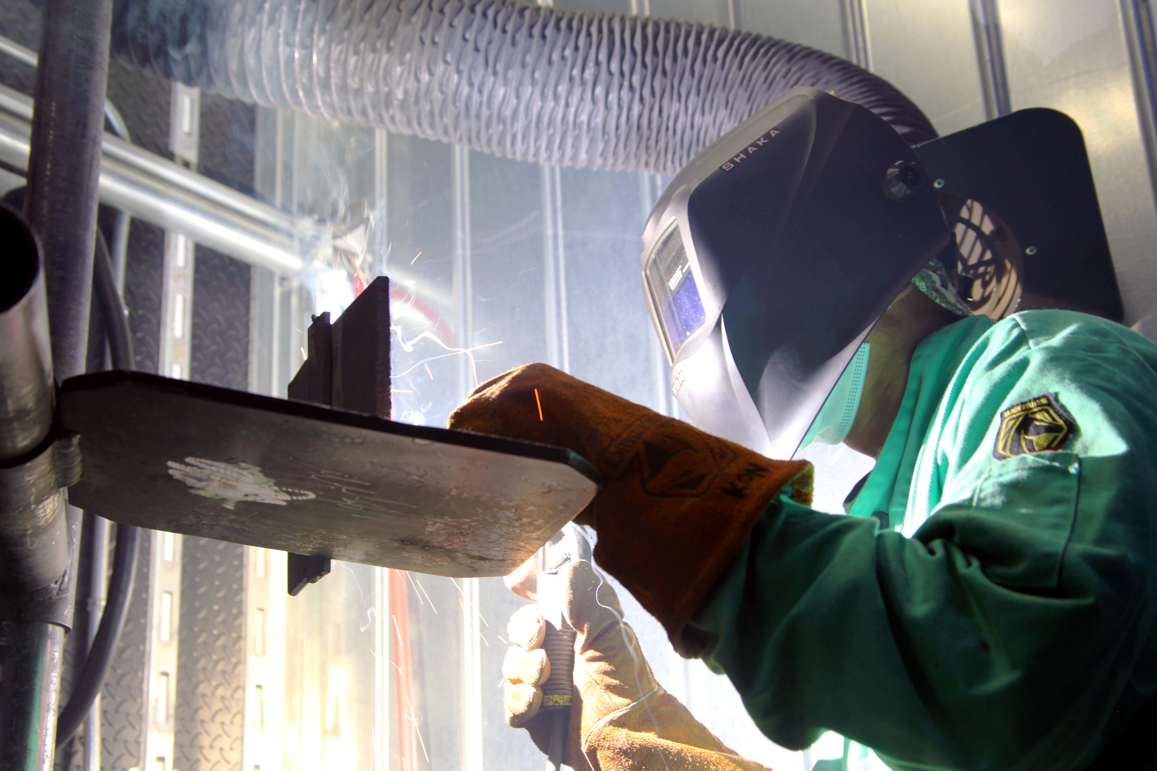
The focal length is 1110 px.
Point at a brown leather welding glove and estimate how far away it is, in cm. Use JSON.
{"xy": [646, 482], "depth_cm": 78.3}
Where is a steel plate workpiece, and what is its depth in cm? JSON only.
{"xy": [315, 478], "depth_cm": 74.5}
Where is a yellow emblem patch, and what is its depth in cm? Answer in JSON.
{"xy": [1033, 427], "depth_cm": 80.1}
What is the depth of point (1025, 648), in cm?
70.4
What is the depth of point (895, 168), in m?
1.147
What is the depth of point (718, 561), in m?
0.742
